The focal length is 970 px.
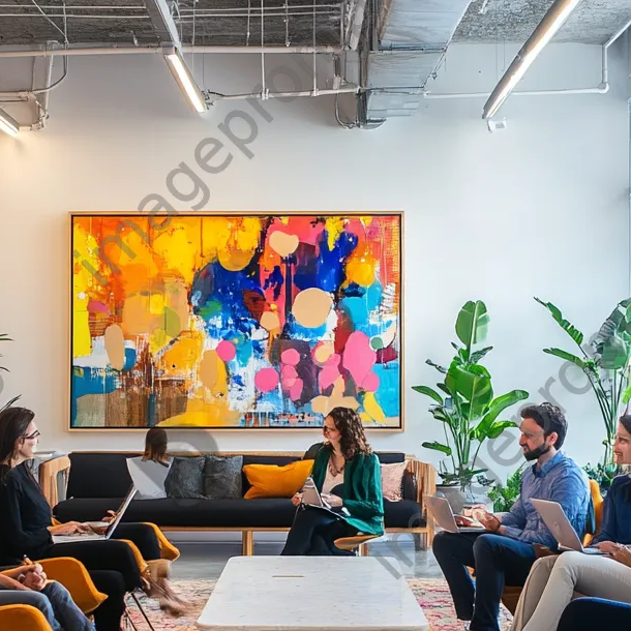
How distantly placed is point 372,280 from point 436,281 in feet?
1.86

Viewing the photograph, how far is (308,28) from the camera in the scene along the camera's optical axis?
858 cm

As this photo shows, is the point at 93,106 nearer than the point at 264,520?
No

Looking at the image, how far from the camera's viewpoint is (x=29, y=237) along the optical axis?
855 centimetres

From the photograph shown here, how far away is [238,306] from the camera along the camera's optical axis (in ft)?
27.8

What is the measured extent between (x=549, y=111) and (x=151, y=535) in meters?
5.54

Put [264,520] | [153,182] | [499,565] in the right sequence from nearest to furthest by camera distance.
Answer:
[499,565]
[264,520]
[153,182]

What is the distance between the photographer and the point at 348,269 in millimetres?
8513

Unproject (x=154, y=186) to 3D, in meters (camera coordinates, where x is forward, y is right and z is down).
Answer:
(8.58, -1.41, -1.12)

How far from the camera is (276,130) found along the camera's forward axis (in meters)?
8.65

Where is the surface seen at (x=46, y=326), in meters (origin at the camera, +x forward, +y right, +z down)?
(8.48, -2.37, 0.10)

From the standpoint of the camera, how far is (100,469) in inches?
309

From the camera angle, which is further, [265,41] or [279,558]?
[265,41]

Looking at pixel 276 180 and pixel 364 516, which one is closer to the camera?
pixel 364 516

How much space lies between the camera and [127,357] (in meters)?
8.43

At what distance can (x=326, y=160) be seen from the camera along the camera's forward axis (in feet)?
28.3

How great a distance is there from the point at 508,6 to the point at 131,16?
10.0 feet

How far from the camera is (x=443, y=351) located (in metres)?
8.57

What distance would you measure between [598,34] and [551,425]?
5109 millimetres

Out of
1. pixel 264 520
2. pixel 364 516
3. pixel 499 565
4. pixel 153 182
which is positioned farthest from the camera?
pixel 153 182

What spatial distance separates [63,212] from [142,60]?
1.51 meters

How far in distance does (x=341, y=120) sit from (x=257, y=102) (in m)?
0.76

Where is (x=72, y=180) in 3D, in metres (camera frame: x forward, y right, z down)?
(8.59, -2.13, -1.18)
